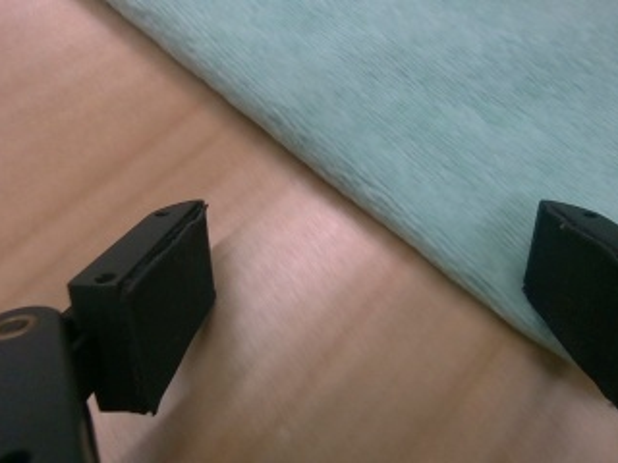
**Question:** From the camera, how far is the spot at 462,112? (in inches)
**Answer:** 4.2 in

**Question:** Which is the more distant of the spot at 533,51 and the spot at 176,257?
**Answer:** the spot at 533,51

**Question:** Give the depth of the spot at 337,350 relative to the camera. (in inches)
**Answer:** 3.9 in

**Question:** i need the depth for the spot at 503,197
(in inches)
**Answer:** 3.8 in

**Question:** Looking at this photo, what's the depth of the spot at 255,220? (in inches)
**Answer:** 4.4 in

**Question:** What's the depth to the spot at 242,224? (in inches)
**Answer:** 4.4 in

